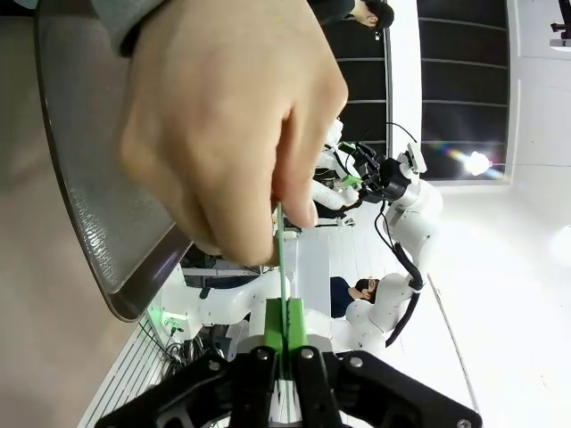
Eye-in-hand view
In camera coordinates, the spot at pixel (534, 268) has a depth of 3.530 m.
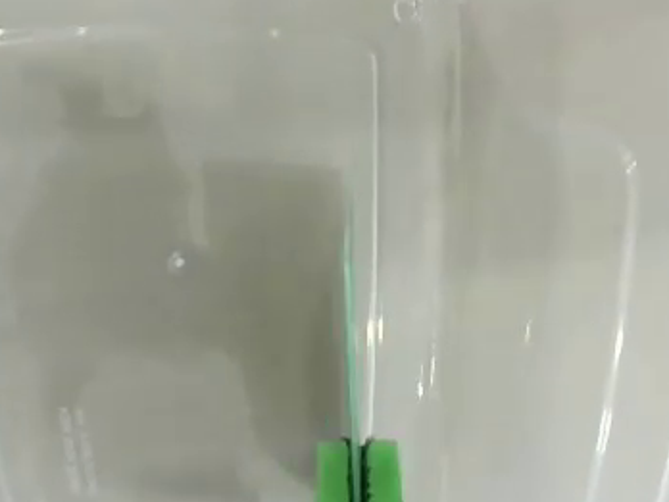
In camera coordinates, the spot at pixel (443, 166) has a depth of 0.204 m.
